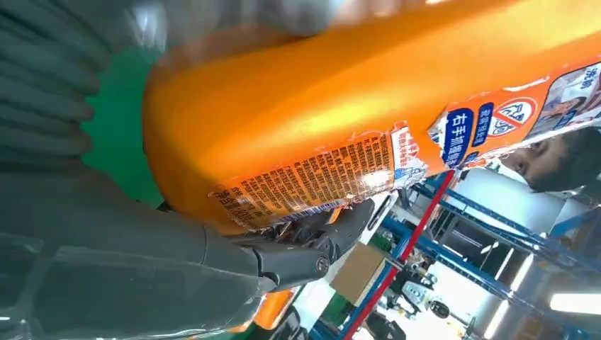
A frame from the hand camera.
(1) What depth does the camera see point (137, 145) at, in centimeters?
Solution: It's 26.7 cm away.
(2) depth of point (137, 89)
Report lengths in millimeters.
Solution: Point (137, 89) sits about 245 mm away.
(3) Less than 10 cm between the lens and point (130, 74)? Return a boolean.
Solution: False
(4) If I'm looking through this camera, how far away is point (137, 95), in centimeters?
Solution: Point (137, 95) sits about 24.7 cm away.
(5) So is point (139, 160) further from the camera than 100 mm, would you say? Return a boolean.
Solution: True
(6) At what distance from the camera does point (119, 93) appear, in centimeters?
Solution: It's 23.5 cm away.
